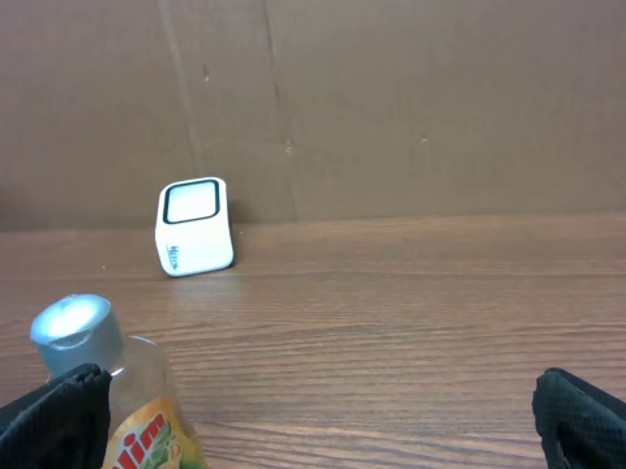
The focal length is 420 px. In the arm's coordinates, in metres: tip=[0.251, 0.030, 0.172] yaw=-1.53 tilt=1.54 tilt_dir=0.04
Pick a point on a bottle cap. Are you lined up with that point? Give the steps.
Bottle cap: at (73, 332)
Going straight down, the gripper lands: below the picture
Offset right in the picture ≈ -0.116 m
Offset up in the picture ≈ 0.073 m
Picture right, in the arm's axes = (cos(yaw), sin(yaw)) = (cos(-1.53), sin(-1.53)) = (0.041, -0.999)
Picture up, in the arm's axes = (-sin(yaw), cos(yaw)) = (0.999, 0.041)
Move = offset right × picture right + offset up × picture up = -0.116 × (0.041, -0.999) + 0.073 × (0.999, 0.041) = (0.068, 0.119) m
Target = tip + move = (0.251, 0.030) + (0.068, 0.119) = (0.319, 0.149) m
Length of the move = √(0.068² + 0.119²) = 0.137 m
Lined up (within 0.02 m)? 0.137 ≥ 0.02, so no
